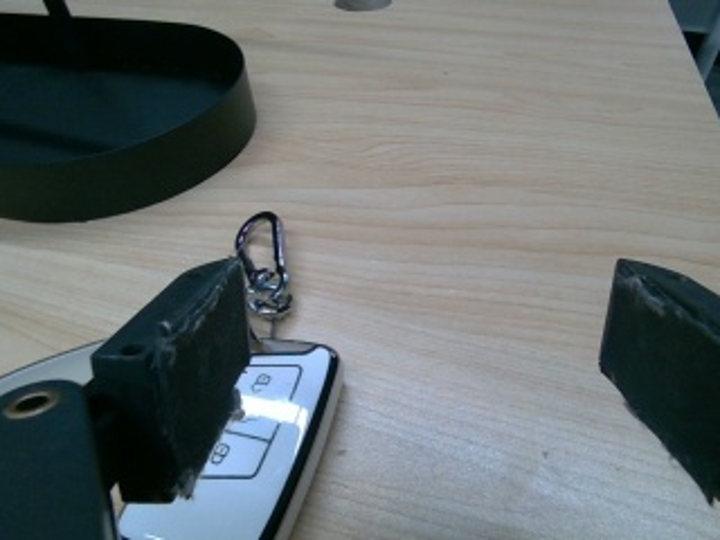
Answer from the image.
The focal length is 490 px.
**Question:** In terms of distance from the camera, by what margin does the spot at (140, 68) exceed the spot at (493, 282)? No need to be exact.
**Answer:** Roughly 147 millimetres.

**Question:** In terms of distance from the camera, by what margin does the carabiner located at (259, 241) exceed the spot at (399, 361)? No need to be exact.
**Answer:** Roughly 46 millimetres.

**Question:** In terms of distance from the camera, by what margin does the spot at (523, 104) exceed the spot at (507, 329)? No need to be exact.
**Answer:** Roughly 111 millimetres.

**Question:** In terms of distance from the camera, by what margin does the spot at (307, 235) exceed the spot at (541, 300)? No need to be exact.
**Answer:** Roughly 33 millimetres.

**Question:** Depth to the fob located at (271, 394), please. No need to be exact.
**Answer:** Roughly 135 millimetres.

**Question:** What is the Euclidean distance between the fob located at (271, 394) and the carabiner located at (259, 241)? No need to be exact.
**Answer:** Roughly 86 millimetres.

